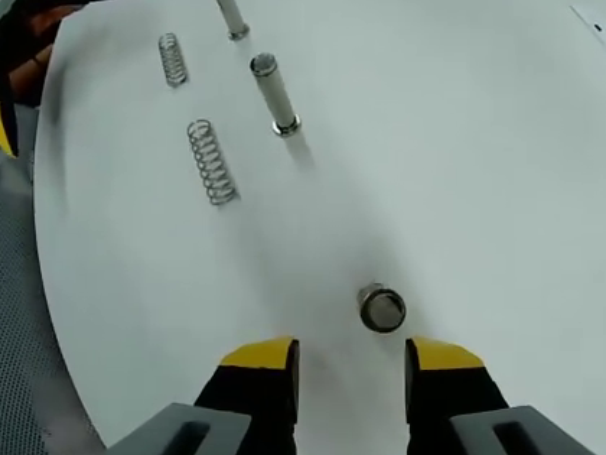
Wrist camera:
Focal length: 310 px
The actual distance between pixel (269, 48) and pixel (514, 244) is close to 7.9 inches.
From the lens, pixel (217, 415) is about 2.6 inches away.
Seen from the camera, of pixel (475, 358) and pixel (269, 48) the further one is pixel (269, 48).
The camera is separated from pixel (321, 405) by 5.5 inches.
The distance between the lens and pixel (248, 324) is 6.1 inches.
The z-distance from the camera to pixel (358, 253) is 6.0 inches.
